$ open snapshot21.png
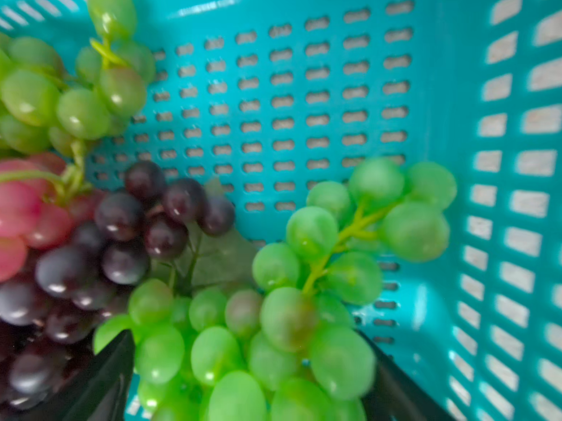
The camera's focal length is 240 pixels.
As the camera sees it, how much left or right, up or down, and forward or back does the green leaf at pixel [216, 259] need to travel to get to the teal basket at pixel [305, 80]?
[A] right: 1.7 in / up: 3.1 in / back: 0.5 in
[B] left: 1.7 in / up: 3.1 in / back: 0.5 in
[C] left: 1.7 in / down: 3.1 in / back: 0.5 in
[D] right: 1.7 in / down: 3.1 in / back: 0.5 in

A

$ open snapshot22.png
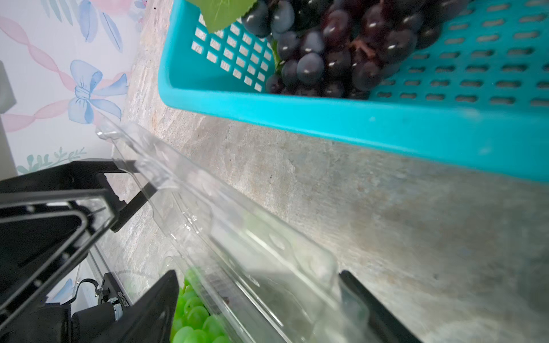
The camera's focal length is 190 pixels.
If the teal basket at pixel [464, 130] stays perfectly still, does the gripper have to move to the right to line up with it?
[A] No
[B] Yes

B

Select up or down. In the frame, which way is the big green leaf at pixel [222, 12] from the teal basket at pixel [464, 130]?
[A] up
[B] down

A

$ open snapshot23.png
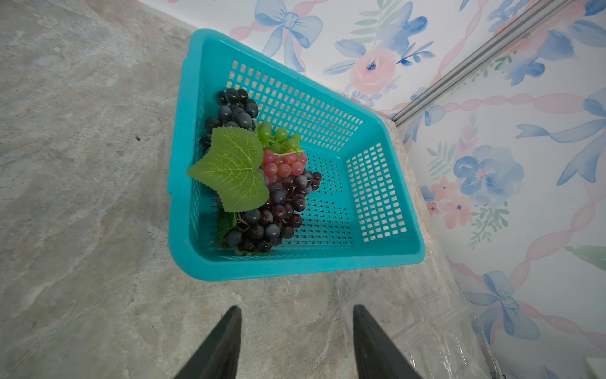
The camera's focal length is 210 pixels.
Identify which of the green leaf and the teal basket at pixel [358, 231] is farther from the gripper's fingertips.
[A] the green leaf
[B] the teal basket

B

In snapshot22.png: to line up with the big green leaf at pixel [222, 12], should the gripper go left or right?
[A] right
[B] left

B

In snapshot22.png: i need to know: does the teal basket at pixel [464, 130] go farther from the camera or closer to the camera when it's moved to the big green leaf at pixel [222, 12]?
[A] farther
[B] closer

A

